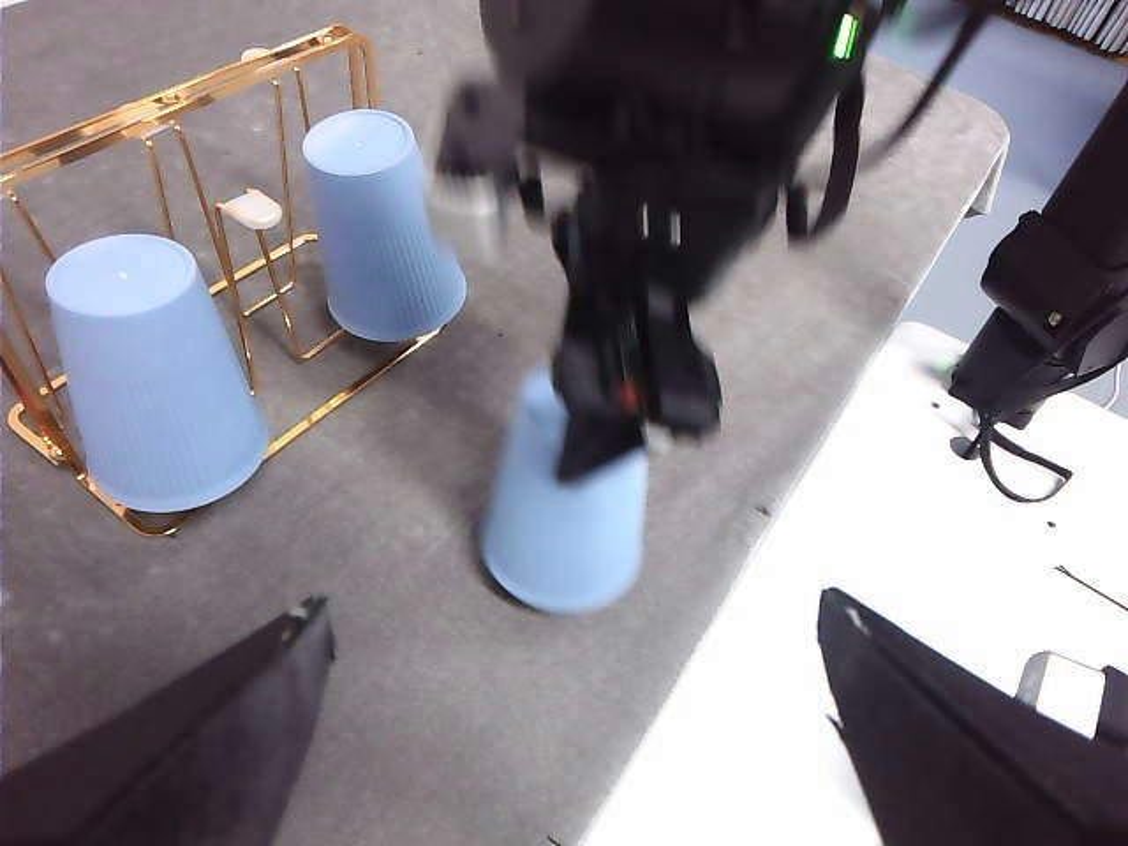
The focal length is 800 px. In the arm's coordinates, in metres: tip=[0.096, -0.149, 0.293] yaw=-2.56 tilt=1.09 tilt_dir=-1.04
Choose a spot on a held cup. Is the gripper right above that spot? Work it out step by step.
Held cup: pixel (561, 512)
Going straight down, the gripper lands: below the picture
Offset right in the picture ≈ 0.010 m
Offset up in the picture ≈ 0.146 m
Picture right, in the arm's axes = (cos(yaw), sin(yaw)) = (cos(-2.56), sin(-2.56)) = (-0.836, -0.549)
Picture up, in the arm's axes = (-sin(yaw), cos(yaw)) = (0.549, -0.836)
Move = offset right * picture right + offset up * picture up = 0.010 * (-0.836, -0.549) + 0.146 * (0.549, -0.836) = (0.072, -0.128) m
New position = tip + move = (0.096, -0.149) + (0.072, -0.128) = (0.168, -0.277) m
Length of the move = sqrt(0.072^2 + (-0.128)^2) = 0.147 m
Lined up (within 0.02 m)? 0.147 >= 0.02, so no
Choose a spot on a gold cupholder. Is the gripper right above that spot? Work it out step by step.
Gold cupholder: pixel (177, 106)
Going straight down, the gripper lands: below the picture
Offset right in the picture ≈ -0.173 m
Offset up in the picture ≈ 0.290 m
Picture right, in the arm's axes = (cos(yaw), sin(yaw)) = (cos(-2.56), sin(-2.56)) = (-0.836, -0.549)
Picture up, in the arm's axes = (-sin(yaw), cos(yaw)) = (0.549, -0.836)
Move = offset right * picture right + offset up * picture up = -0.173 * (-0.836, -0.549) + 0.290 * (0.549, -0.836) = (0.304, -0.147) m
New position = tip + move = (0.096, -0.149) + (0.304, -0.147) = (0.400, -0.296) m
Length of the move = sqrt(0.304^2 + (-0.147)^2) = 0.338 m
Lined up (within 0.02 m)? 0.338 >= 0.02, so no
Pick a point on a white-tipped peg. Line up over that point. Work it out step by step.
White-tipped peg: pixel (254, 207)
Going straight down, the gripper lands: below the picture
Offset right in the picture ≈ -0.140 m
Offset up in the picture ≈ 0.264 m
Picture right, in the arm's axes = (cos(yaw), sin(yaw)) = (cos(-2.56), sin(-2.56)) = (-0.836, -0.549)
Picture up, in the arm's axes = (-sin(yaw), cos(yaw)) = (0.549, -0.836)
Move = offset right * picture right + offset up * picture up = -0.140 * (-0.836, -0.549) + 0.264 * (0.549, -0.836) = (0.262, -0.144) m
New position = tip + move = (0.096, -0.149) + (0.262, -0.144) = (0.358, -0.293) m
Length of the move = sqrt(0.262^2 + (-0.144)^2) = 0.299 m
Lined up to begin with (within 0.02 m)? 0.299 >= 0.02, so no
